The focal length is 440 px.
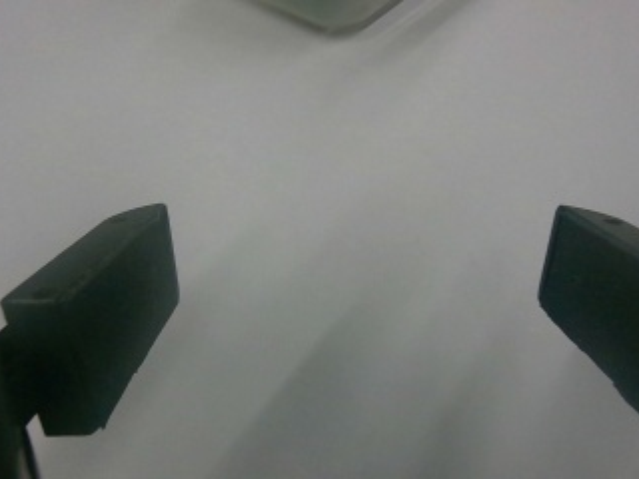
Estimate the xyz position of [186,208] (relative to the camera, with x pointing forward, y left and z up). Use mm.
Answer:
(170, 52, 12)

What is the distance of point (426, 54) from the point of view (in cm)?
20.5

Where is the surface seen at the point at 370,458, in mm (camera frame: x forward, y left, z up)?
(114, -14, -58)

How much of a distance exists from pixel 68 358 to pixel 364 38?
0.203 meters

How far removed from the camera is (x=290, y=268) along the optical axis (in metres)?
0.149

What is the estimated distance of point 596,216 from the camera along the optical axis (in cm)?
8.6

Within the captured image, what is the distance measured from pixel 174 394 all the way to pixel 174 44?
0.188m

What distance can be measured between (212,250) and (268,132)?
61mm

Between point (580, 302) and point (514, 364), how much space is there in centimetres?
4.4

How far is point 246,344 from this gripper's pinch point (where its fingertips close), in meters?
0.056

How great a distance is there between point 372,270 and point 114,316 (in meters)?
0.088

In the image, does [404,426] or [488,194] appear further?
[488,194]

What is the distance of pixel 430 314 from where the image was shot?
13.4 cm

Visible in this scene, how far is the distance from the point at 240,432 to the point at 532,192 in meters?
0.126

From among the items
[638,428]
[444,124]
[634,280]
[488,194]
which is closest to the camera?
[634,280]

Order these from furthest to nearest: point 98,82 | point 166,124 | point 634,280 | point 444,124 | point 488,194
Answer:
point 98,82, point 166,124, point 444,124, point 488,194, point 634,280

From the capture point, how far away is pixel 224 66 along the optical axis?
219mm

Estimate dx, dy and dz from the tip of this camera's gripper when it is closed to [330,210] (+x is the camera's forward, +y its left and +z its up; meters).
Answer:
(0.054, 0.004, 0.006)

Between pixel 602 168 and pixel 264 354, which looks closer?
pixel 264 354

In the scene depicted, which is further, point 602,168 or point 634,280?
point 602,168

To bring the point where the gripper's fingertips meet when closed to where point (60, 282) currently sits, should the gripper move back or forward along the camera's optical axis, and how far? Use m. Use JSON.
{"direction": "back", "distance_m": 0.041}

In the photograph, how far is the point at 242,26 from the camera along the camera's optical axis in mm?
238

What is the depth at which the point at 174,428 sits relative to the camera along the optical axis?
0.125 metres

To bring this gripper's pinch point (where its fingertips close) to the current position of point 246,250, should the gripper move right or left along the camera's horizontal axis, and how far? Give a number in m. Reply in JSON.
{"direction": "left", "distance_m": 0.034}

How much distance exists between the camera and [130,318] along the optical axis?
0.080m

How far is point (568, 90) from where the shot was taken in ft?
0.593

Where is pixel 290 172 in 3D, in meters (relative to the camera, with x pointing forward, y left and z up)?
(0.174, 0.011, 0.027)
